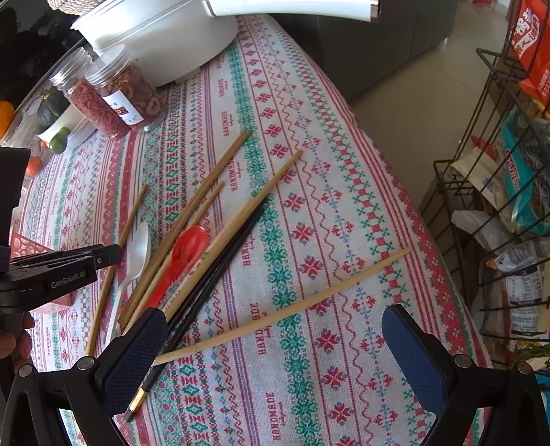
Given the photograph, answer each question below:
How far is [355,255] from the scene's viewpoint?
18.5cm

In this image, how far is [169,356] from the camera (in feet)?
0.572

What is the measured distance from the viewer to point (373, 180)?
0.665ft

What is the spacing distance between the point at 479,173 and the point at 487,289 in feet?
0.445

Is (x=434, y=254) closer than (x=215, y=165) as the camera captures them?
Yes

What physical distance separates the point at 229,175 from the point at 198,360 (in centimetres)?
17.1

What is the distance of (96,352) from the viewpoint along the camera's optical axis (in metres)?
0.199

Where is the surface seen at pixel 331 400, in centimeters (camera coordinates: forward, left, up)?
(14.9, -4.0, -12.3)

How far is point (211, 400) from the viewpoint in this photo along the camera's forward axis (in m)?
0.166

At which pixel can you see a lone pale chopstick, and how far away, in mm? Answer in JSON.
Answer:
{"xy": [292, 309], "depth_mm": 175}

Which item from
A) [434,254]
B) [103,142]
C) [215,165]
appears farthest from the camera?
[103,142]

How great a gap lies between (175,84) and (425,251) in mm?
386

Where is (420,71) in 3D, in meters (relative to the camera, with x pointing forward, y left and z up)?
(0.638, -0.503, 0.555)

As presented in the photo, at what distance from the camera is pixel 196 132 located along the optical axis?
0.267 m

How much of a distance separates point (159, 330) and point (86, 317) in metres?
0.210

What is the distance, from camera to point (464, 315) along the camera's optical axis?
0.496 ft

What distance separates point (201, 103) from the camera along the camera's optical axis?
285 mm

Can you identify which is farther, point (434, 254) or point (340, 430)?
point (434, 254)
